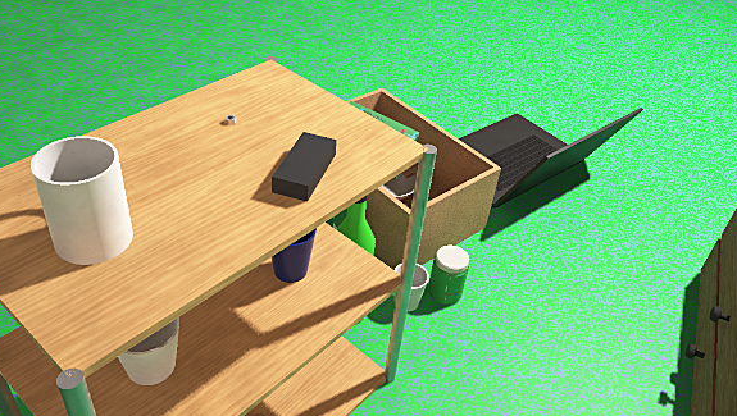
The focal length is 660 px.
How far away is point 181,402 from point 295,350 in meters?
0.156

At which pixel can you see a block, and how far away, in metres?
(304, 167), 0.755 metres

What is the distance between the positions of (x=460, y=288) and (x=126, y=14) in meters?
1.491

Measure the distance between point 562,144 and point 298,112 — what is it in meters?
1.060

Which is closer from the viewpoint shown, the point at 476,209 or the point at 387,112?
the point at 476,209

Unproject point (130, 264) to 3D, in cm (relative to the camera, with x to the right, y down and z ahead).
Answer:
(-23.2, 5.5, 65.3)

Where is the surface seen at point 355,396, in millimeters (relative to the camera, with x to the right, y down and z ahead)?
(-21, 315, 1122)

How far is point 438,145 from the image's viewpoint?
4.869 ft

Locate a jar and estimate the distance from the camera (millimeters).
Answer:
[449, 274], 1248 millimeters

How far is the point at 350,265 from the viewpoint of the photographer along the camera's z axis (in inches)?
39.86

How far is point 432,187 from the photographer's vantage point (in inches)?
61.45

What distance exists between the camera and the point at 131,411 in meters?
0.803

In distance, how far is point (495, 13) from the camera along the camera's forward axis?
2.380m

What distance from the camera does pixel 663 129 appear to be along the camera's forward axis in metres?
1.868

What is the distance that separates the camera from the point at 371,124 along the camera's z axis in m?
0.873

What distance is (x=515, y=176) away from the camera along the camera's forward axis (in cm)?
162.3

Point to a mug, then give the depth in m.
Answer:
(83, 206), 0.603 m

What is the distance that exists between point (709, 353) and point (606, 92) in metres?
1.051

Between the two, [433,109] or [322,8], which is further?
[322,8]
